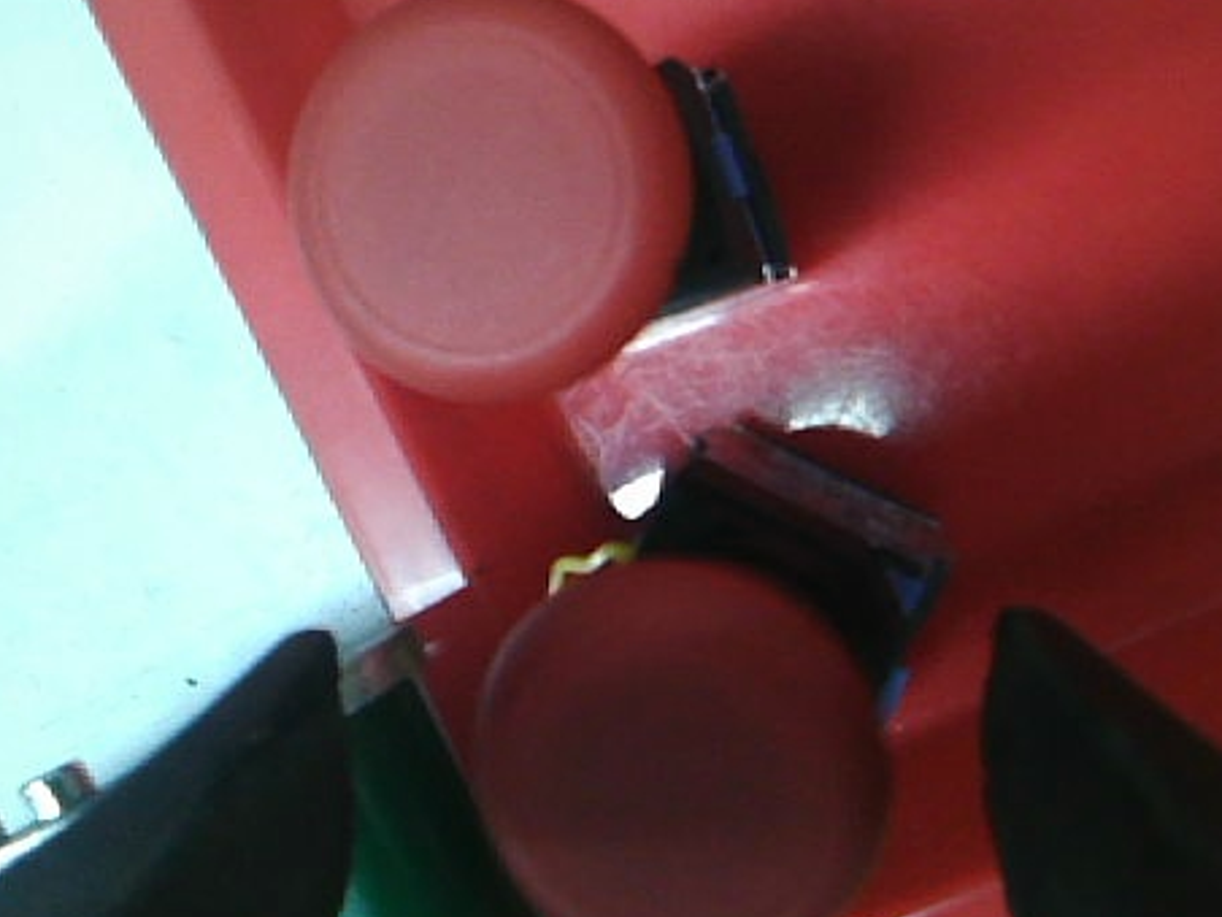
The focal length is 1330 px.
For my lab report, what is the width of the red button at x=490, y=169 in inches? About 1.5 in
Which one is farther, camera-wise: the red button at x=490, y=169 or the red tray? The red tray
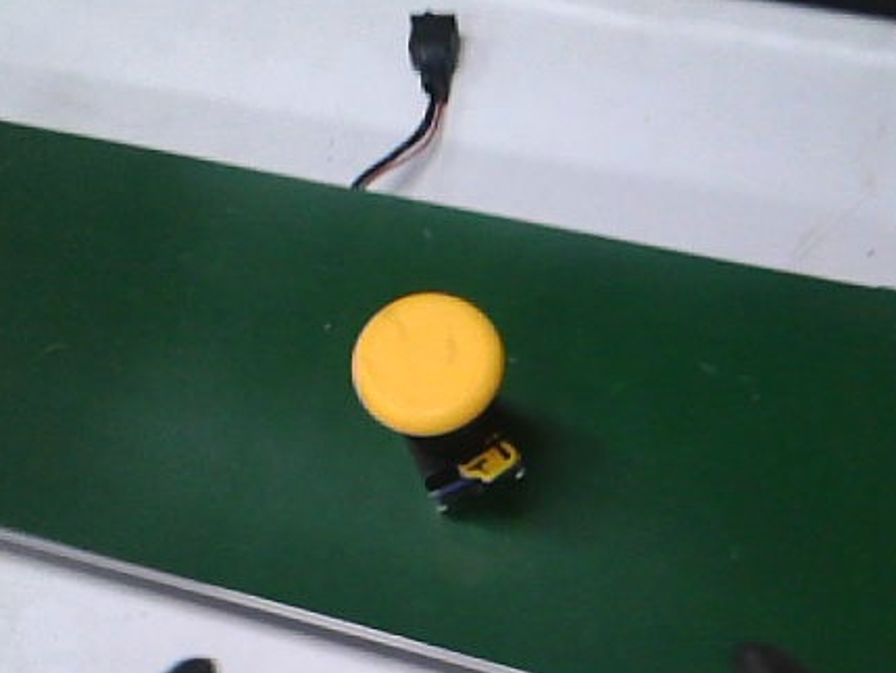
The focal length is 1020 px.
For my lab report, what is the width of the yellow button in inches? About 1.4 in
